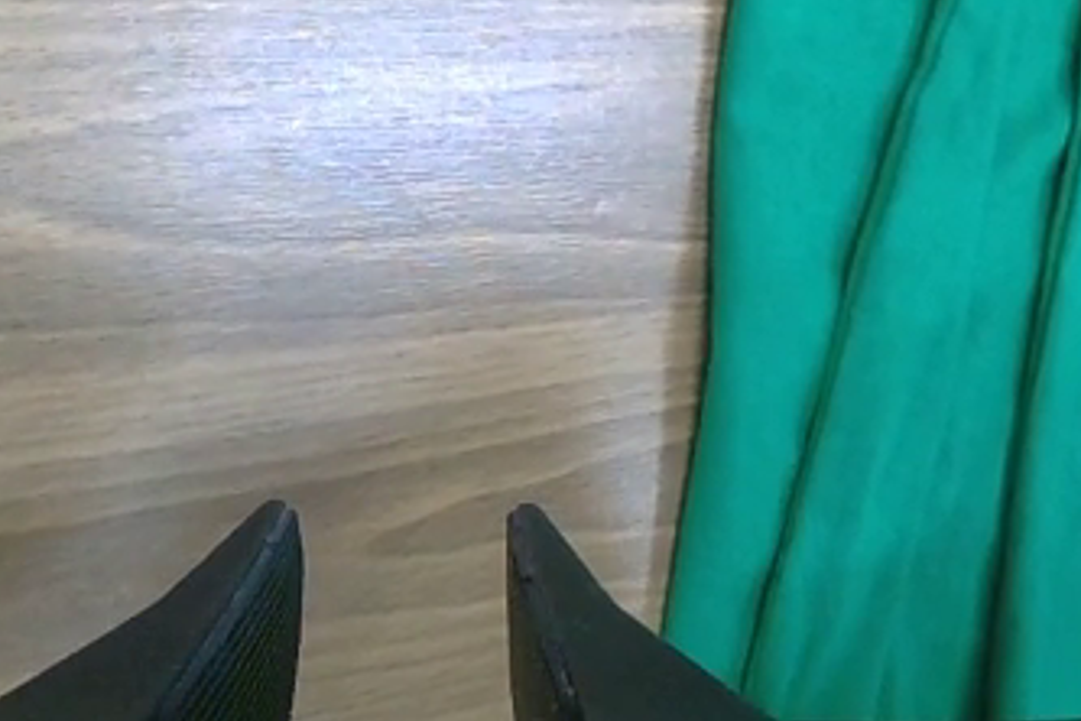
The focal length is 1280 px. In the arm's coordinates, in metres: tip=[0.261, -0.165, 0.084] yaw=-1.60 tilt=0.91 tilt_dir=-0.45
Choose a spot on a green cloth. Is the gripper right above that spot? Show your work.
Green cloth: pixel (1050, 56)
Spot straight below the gripper: (213, 460)
Offset right in the picture ≈ 0.200 m
Offset up in the picture ≈ 0.081 m
Picture right, in the arm's axes = (cos(yaw), sin(yaw)) = (cos(-1.60), sin(-1.60)) = (-0.029, -1.000)
Picture up, in the arm's axes = (-sin(yaw), cos(yaw)) = (1.000, -0.029)
Move = offset right * picture right + offset up * picture up = 0.200 * (-0.029, -1.000) + 0.081 * (1.000, -0.029) = (0.075, -0.202) m
Target = tip + move = (0.261, -0.165) + (0.075, -0.202) = (0.336, -0.367) m
Distance to move = sqrt(0.075^2 + (-0.202)^2) = 0.215 m
Lined up (within 0.02 m)? 0.215 >= 0.02, so no
